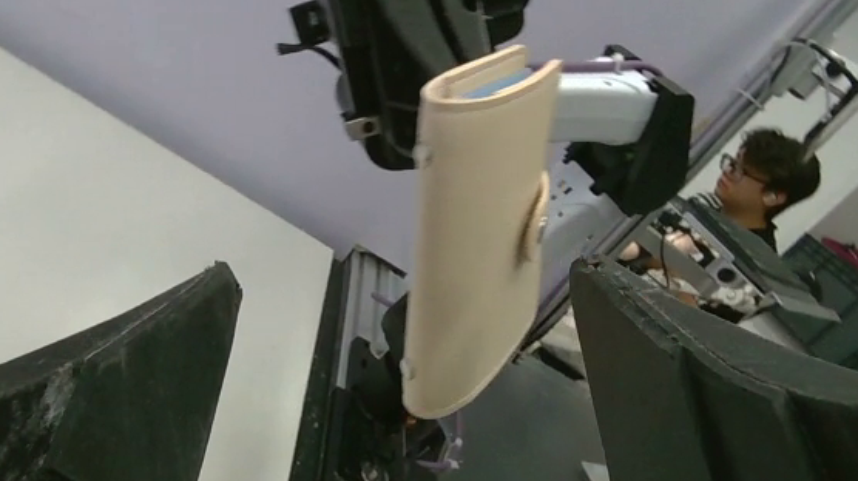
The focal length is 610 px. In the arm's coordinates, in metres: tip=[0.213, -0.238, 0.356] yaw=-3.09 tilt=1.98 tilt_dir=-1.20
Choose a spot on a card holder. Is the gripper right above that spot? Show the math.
Card holder: at (485, 111)
Where the gripper would land: below the picture
Offset right in the picture ≈ -0.004 m
Offset up in the picture ≈ 0.015 m
Picture right, in the arm's axes = (cos(yaw), sin(yaw)) = (cos(-3.09), sin(-3.09)) = (-0.999, -0.052)
Picture up, in the arm's axes = (-sin(yaw), cos(yaw)) = (0.052, -0.999)
Move = offset right × picture right + offset up × picture up = -0.004 × (-0.999, -0.052) + 0.015 × (0.052, -0.999) = (0.005, -0.015) m
New position = tip + move = (0.213, -0.238) + (0.005, -0.015) = (0.218, -0.253) m
Length of the move = √(0.005² + (-0.015)²) = 0.016 m
Lined up (within 0.02 m)? 0.016 < 0.02, so yes
